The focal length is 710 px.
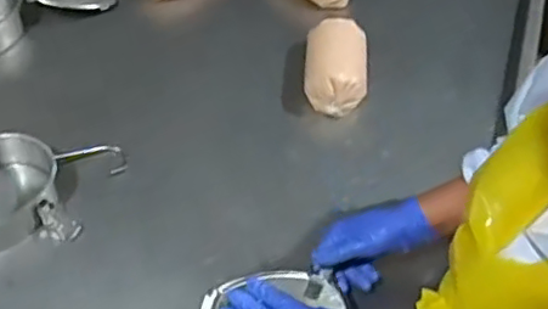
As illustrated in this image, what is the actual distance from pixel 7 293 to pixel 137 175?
22.3 cm

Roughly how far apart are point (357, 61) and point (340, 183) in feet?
0.666

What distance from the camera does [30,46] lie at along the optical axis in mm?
1152

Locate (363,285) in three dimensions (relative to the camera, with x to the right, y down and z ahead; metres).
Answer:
(0.106, 0.154, 0.860)

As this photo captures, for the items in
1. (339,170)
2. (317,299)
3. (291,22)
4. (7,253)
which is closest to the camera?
(317,299)

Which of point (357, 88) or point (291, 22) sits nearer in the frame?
point (357, 88)

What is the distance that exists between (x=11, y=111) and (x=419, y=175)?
668 mm

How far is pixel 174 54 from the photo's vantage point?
4.122 feet

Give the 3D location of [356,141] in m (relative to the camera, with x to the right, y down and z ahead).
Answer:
(0.120, -0.019, 1.044)

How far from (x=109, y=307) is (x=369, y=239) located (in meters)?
0.318

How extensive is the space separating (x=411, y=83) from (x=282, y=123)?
207 millimetres

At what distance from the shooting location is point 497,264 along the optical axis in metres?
0.567

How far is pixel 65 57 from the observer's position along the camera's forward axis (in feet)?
3.866

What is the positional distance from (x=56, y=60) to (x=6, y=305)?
1.543 ft

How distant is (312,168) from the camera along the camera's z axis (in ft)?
3.320

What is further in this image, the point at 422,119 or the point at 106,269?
the point at 422,119

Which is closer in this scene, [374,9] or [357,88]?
[357,88]

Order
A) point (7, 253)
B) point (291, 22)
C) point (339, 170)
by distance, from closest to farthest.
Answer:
point (7, 253)
point (339, 170)
point (291, 22)

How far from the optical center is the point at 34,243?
2.972ft

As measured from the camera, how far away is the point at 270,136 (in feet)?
3.447

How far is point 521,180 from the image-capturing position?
591mm

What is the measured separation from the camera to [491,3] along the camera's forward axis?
121.8 cm

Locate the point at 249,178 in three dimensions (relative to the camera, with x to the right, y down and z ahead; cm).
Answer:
(-3.4, 3.2, 99.1)
